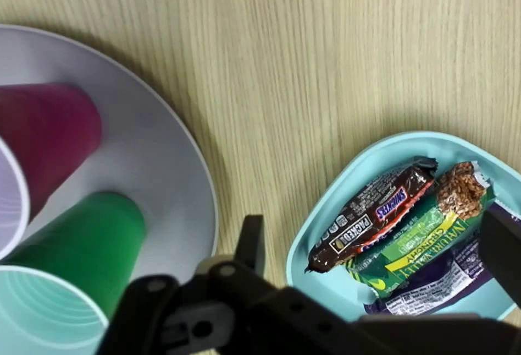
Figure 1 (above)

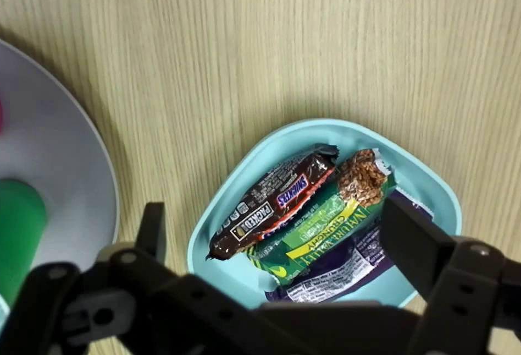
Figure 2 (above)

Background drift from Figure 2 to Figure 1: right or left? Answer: right
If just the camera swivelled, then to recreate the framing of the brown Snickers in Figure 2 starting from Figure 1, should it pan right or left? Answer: right
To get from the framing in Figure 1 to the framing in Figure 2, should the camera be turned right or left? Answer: right
